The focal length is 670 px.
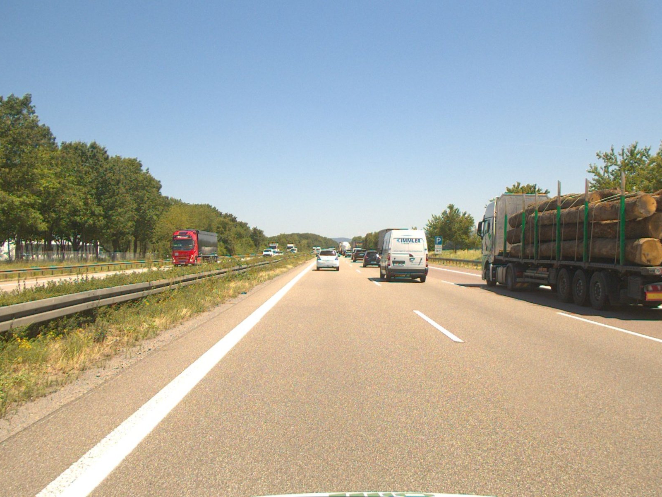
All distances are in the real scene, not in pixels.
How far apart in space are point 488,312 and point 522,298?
230 inches

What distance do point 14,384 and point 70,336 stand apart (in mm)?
3671

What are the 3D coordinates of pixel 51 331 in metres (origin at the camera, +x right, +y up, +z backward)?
(-4.19, -1.18, -10.11)

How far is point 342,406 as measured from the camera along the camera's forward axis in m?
6.69

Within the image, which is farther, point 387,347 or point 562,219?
point 562,219

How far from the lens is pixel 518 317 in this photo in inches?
620

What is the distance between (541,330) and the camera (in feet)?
43.2

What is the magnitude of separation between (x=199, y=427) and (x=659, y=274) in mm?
13394

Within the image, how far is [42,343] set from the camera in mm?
9064

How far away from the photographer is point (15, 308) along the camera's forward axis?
8.75 meters

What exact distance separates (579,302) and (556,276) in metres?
2.16

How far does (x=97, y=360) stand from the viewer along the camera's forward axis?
958 cm

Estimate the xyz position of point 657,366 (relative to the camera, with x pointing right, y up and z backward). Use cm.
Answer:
(448, -154, -907)

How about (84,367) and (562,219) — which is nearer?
(84,367)

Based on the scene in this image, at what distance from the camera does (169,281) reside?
56.6 ft

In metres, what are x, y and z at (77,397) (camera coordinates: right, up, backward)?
(-2.70, -1.51, -7.20)

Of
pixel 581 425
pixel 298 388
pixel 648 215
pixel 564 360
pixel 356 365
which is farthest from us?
pixel 648 215

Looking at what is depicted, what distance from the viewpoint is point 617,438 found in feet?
18.0

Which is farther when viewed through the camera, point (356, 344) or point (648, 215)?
point (648, 215)

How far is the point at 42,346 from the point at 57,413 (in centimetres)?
273

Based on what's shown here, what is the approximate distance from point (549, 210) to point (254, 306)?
11.5 m

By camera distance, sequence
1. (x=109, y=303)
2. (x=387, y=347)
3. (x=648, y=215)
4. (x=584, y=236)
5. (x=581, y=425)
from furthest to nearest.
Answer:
1. (x=584, y=236)
2. (x=648, y=215)
3. (x=109, y=303)
4. (x=387, y=347)
5. (x=581, y=425)

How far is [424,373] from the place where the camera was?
8.37 metres
